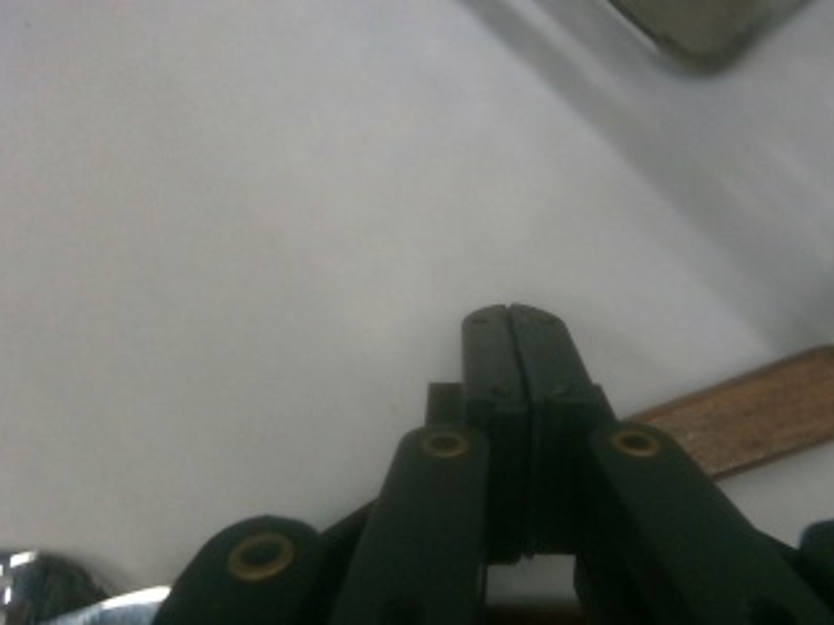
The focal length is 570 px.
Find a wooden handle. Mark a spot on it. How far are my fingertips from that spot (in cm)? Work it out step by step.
Where the fingertips would meet: at (502, 345), depth ≈ 11.2 cm
Wooden handle: at (762, 412), depth ≈ 10.4 cm
Ahead = object depth - fingertip depth = 10.4 - 11.2 = -0.8 cm
Right of the fingertips ≈ 4.7 cm
Down from the fingertips ≈ 1.2 cm
Total distance = sqrt(ahead^2 + right^2 + down^2) = sqrt((-0.8)^2 + 4.7^2 + 1.2^2) = 4.9 cm
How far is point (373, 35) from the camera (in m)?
0.132
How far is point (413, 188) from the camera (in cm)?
12.3
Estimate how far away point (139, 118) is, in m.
0.131
